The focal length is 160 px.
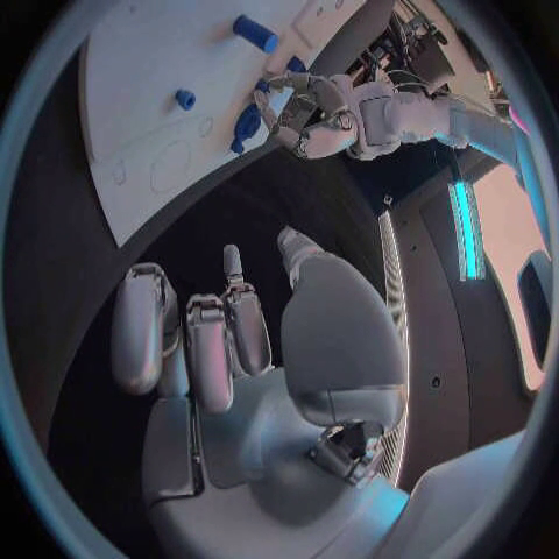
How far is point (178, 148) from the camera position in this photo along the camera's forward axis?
138 millimetres

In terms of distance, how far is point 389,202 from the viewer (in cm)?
209.6

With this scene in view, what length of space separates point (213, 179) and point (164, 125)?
200mm

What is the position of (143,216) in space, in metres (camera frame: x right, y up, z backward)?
(-0.166, 0.064, -0.153)

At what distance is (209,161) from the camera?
0.698 feet

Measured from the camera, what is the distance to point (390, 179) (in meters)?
1.970

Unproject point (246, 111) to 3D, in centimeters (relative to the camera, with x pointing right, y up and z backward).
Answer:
(-4.4, 20.7, -18.8)

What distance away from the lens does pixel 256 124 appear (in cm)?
21.6

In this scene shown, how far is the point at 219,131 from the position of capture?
7.05 inches

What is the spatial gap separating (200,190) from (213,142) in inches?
3.92

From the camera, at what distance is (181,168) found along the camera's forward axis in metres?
0.165

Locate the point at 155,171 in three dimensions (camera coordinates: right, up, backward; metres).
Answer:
(-0.131, 0.095, -0.128)

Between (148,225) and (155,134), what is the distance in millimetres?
123

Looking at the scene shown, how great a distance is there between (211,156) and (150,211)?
0.116m

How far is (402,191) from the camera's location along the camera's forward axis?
1979 millimetres

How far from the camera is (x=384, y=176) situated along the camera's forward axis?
1.977 meters
